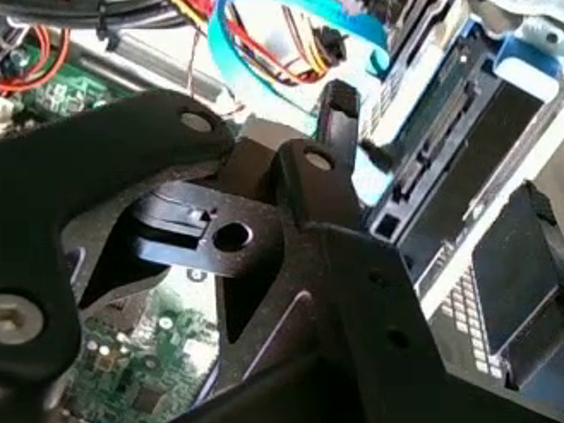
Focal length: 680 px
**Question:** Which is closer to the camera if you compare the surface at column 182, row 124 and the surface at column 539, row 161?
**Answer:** surface at column 182, row 124

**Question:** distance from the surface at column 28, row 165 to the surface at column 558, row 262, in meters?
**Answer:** 0.093

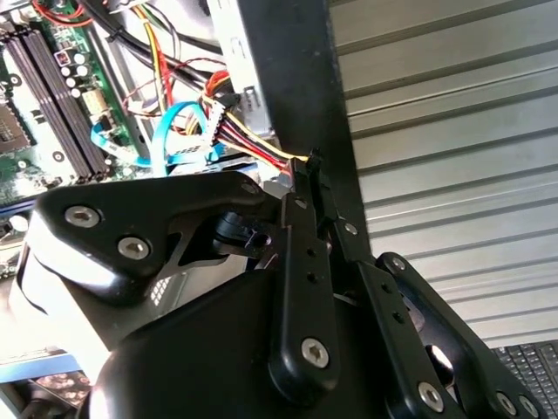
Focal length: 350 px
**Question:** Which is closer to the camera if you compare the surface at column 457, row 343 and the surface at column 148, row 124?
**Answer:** surface at column 457, row 343

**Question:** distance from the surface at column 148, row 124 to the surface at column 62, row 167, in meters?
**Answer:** 0.102

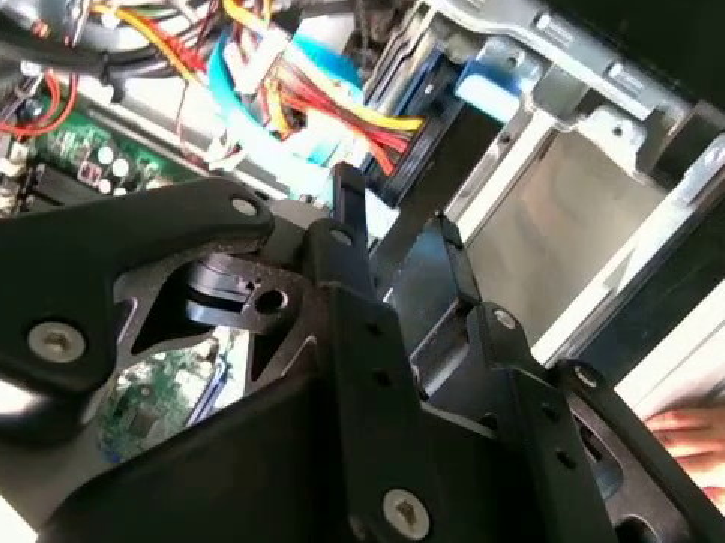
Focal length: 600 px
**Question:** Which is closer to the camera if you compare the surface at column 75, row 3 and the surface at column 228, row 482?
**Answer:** surface at column 228, row 482

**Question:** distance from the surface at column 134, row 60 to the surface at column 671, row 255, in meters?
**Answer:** 0.226

